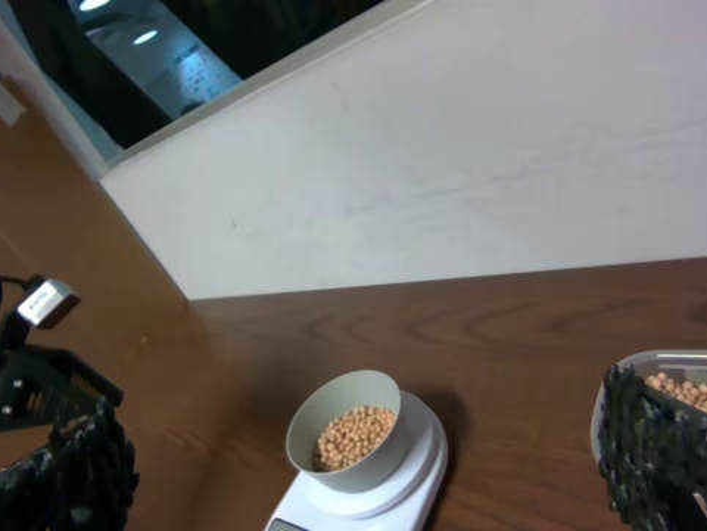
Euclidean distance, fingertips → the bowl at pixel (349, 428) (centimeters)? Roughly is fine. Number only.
41
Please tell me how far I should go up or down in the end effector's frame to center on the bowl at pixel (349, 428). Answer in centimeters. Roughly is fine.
28 down
